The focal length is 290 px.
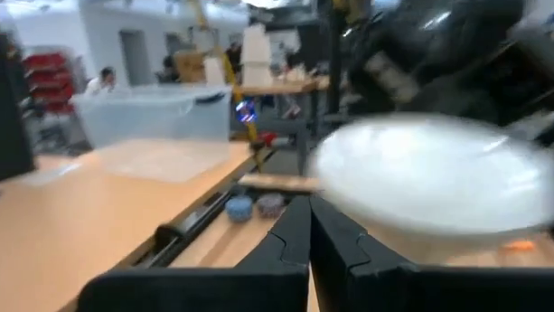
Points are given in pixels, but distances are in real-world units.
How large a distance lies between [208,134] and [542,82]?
79.5cm

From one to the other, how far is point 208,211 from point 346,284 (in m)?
0.64

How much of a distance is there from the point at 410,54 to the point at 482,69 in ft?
0.18

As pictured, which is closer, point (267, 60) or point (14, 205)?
point (14, 205)

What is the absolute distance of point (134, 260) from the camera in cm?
54.0

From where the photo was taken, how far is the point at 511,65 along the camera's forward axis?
21.1cm

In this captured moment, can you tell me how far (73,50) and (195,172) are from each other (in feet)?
13.94

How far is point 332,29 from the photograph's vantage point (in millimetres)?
1020

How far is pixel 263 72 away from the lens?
2.19m

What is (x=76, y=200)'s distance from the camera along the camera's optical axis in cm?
77.4

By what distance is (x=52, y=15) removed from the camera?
153.71 inches

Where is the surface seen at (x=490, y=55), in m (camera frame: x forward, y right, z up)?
(0.219, 0.163, 0.077)

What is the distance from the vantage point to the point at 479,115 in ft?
0.77

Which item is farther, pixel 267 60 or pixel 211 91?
pixel 267 60

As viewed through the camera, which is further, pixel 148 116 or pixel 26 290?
pixel 148 116

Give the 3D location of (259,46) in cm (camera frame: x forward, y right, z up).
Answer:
(218.7, -12.7, 81.1)

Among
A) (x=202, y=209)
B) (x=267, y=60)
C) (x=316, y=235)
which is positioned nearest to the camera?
(x=316, y=235)

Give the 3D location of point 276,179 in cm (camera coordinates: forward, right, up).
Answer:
(82.6, -0.2, -6.6)

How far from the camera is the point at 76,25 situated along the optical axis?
3.97 m

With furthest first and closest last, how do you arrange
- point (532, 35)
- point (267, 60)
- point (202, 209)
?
point (267, 60)
point (202, 209)
point (532, 35)

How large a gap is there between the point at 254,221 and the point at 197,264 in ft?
0.53

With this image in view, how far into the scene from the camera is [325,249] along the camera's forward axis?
7.6 centimetres

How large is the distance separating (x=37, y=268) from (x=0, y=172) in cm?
59.5
